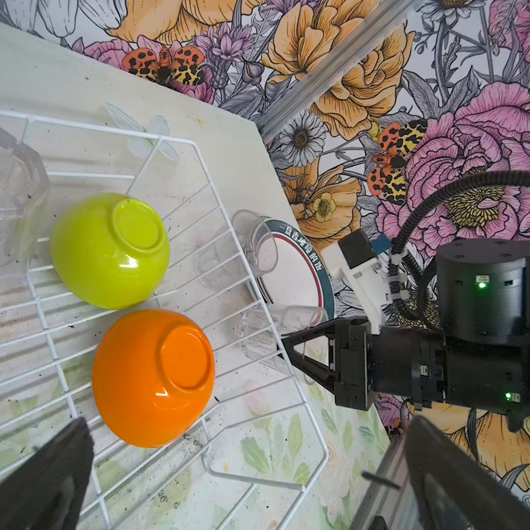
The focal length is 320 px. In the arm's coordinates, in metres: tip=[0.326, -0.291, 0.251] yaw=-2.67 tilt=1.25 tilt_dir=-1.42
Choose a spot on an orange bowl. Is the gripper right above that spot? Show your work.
Orange bowl: at (153, 377)
Going straight down, the gripper lands at: (19, 488)
Error right in the picture ≈ 0.051 m
Error up in the picture ≈ 0.066 m
Picture right, in the arm's axes = (cos(yaw), sin(yaw)) = (cos(-2.67), sin(-2.67)) = (-0.891, -0.454)
Picture up, in the arm's axes = (-sin(yaw), cos(yaw)) = (0.454, -0.891)
Move = error right · picture right + error up · picture up = 0.051 · (-0.891, -0.454) + 0.066 · (0.454, -0.891) = (-0.015, -0.082) m
Goal = tip + move = (0.326, -0.291) + (-0.015, -0.082) = (0.311, -0.373) m
Length of the move = √((-0.015)² + (-0.082)²) = 0.083 m
Lined up (within 0.02 m)? 0.083 ≥ 0.02, so no
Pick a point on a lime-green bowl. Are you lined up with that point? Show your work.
Lime-green bowl: at (108, 239)
Going straight down, the gripper lands at: (19, 488)
Error right in the picture ≈ -0.014 m, after correcting for the viewing angle (in raw pixels, the point is right of the landing spot)
Error up in the picture ≈ 0.160 m
Picture right, in the arm's axes = (cos(yaw), sin(yaw)) = (cos(-2.67), sin(-2.67)) = (-0.891, -0.454)
Picture up, in the arm's axes = (-sin(yaw), cos(yaw)) = (0.454, -0.891)
Move = error right · picture right + error up · picture up = -0.014 · (-0.891, -0.454) + 0.160 · (0.454, -0.891) = (0.085, -0.136) m
Goal = tip + move = (0.326, -0.291) + (0.085, -0.136) = (0.411, -0.427) m
Length of the move = √(0.085² + (-0.136)²) = 0.160 m
Lined up (within 0.02 m)? 0.160 ≥ 0.02, so no
